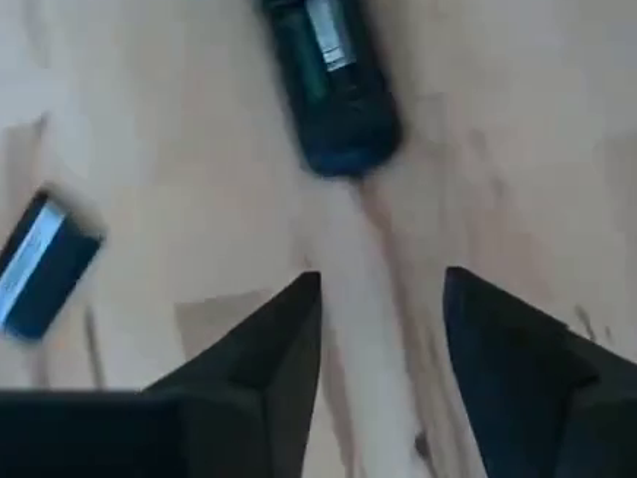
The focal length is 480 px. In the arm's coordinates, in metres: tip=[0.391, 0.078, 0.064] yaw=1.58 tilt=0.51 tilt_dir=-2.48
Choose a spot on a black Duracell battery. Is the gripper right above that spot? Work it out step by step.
Black Duracell battery: at (50, 249)
Spot straight below the gripper: (432, 271)
Gap right in the picture ≈ -0.164 m
Gap up in the picture ≈ 0.007 m
Picture right, in the arm's axes = (cos(yaw), sin(yaw)) = (cos(1.58), sin(1.58)) = (-0.009, 1.000)
Picture up, in the arm's axes = (-sin(yaw), cos(yaw)) = (-1.000, -0.009)
Move = gap right · picture right + gap up · picture up = -0.164 · (-0.009, 1.000) + 0.007 · (-1.000, -0.009) = (-0.006, -0.164) m
Target = tip + move = (0.391, 0.078) + (-0.006, -0.164) = (0.385, -0.086) m
Distance to move = √((-0.006)² + (-0.164)²) = 0.164 m
Lined up (within 0.02 m)? 0.164 ≥ 0.02, so no
